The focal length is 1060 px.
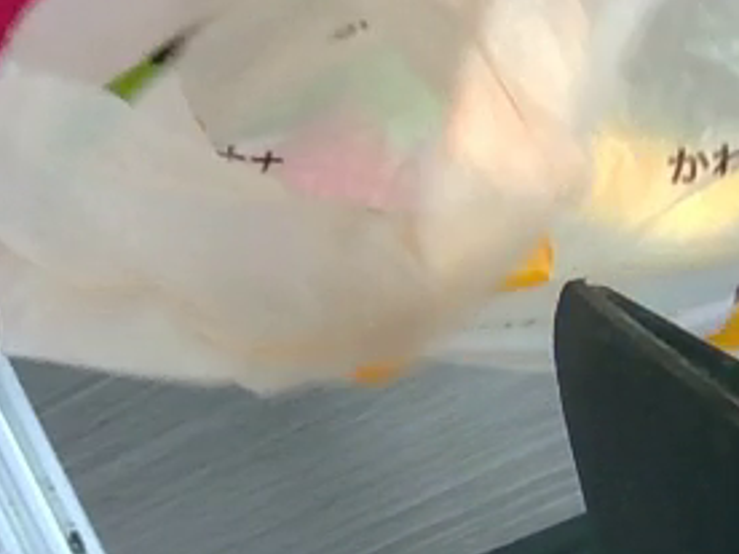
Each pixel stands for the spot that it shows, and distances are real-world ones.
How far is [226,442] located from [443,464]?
0.10m

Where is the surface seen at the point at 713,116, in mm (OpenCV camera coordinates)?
(98, -46, 305)

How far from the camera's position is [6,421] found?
1.612 feet

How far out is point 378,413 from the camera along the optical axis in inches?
18.40

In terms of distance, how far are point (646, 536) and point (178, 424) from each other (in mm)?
378

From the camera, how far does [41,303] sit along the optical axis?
9.12 inches

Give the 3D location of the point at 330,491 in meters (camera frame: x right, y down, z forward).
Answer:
(-0.018, 0.093, 0.475)

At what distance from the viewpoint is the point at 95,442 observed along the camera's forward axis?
0.48 m

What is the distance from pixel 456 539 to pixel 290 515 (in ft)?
0.24

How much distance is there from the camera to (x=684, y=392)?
104mm

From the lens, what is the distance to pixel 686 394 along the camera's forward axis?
0.10 meters

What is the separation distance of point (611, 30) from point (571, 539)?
11.27 inches

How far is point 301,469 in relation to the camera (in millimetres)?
474

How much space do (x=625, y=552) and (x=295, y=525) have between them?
0.37 metres

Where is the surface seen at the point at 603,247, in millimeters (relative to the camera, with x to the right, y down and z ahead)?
(72, -10, 330)

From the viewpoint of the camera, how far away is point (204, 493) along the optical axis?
0.48 m

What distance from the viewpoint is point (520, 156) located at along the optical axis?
22.4cm
